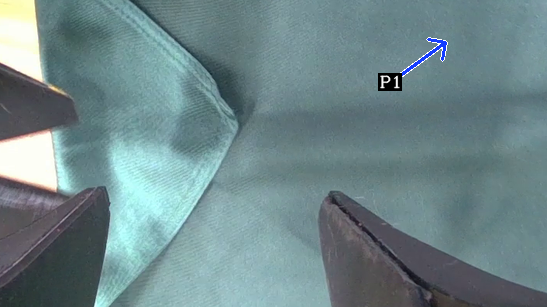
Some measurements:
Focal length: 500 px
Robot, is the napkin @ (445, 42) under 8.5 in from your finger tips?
yes
